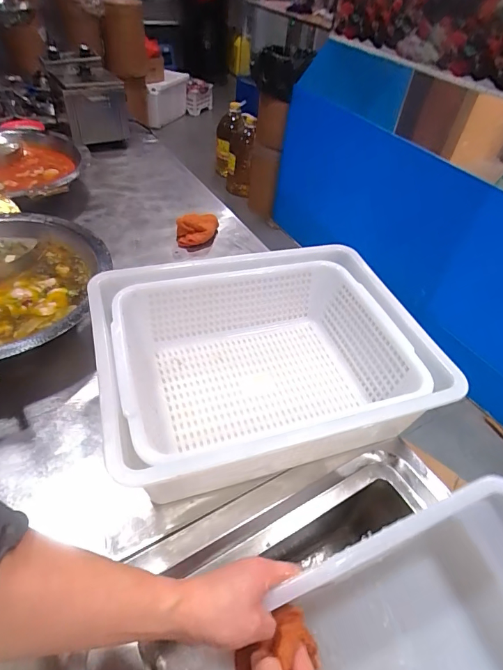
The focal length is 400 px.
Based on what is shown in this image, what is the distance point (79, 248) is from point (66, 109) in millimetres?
825

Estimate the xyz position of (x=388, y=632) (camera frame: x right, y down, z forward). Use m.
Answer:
(0.160, 0.348, 0.473)

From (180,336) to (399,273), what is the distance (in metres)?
1.61

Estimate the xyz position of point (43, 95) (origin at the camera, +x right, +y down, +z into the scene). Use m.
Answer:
(-0.752, -0.868, 1.465)

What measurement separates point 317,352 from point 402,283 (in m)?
1.49

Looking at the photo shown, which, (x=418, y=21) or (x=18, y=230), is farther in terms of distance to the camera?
(x=418, y=21)

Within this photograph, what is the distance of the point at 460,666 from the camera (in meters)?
0.46

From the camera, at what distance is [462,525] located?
48.5 cm

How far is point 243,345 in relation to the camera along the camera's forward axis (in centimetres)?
79.4

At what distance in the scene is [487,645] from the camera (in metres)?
0.46

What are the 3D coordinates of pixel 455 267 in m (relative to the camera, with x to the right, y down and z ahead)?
(0.939, -0.309, 1.860)

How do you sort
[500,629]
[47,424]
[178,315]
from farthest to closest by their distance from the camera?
1. [178,315]
2. [47,424]
3. [500,629]

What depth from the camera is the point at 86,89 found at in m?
1.29

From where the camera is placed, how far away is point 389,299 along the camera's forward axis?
73.7cm

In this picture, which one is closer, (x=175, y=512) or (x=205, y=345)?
(x=175, y=512)

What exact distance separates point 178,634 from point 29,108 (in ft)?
6.09

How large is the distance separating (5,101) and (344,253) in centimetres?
137.1

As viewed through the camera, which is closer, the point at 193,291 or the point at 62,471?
the point at 62,471

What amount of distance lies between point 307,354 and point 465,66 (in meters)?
1.43

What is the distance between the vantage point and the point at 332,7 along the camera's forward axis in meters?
2.24

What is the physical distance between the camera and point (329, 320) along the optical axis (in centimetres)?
82.3

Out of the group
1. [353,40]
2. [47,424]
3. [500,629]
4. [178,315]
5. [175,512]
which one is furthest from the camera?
[353,40]

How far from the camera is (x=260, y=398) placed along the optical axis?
70.8cm
